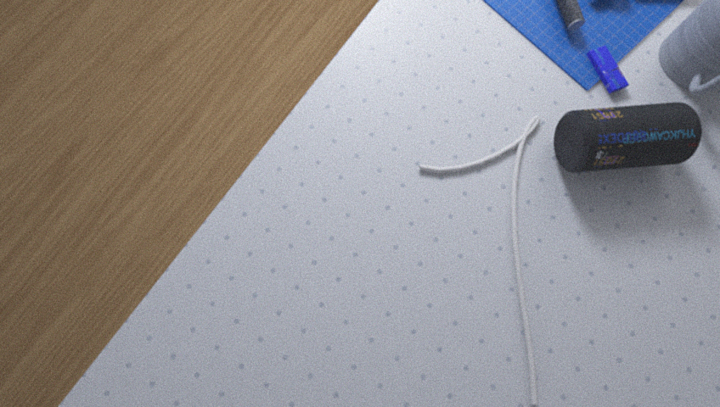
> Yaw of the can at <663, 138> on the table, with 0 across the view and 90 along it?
5 degrees
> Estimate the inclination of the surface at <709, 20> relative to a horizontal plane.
87 degrees
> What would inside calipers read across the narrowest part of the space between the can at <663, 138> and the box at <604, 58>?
4 cm
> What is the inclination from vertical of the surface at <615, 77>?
90 degrees
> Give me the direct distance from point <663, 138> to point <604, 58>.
13 cm
